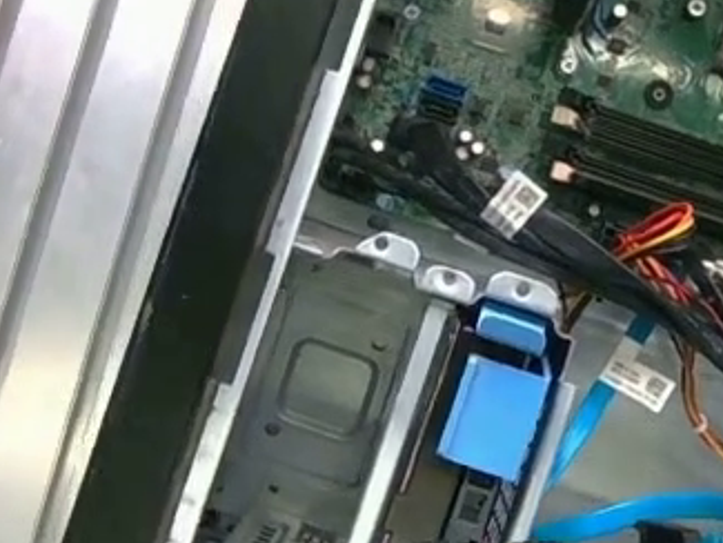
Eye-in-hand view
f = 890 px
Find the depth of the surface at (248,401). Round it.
Estimated at 15 inches.

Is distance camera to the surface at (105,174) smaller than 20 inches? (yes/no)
Yes.

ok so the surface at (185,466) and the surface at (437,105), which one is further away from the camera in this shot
The surface at (437,105) is further.

